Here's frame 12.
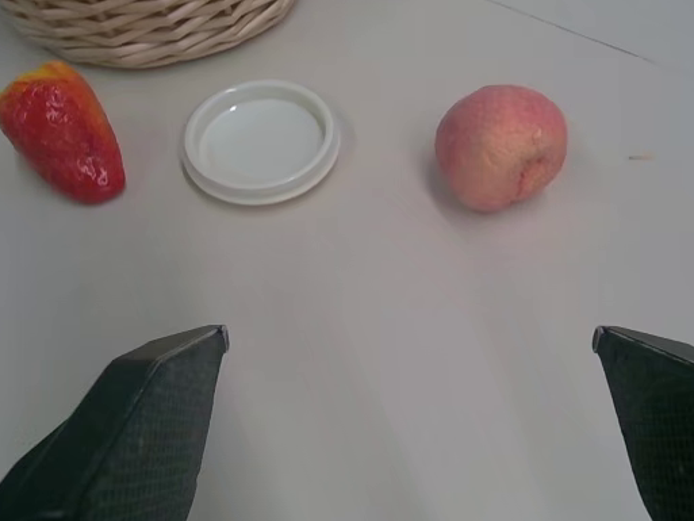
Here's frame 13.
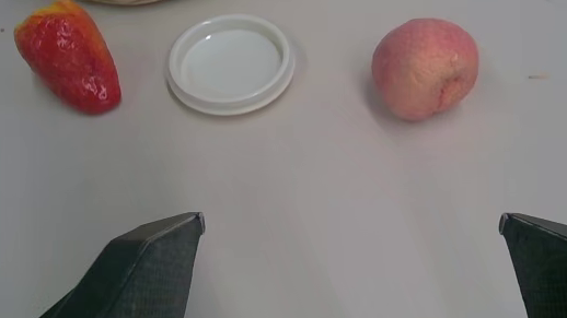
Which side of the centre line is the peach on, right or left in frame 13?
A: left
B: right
B

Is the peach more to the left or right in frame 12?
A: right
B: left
A

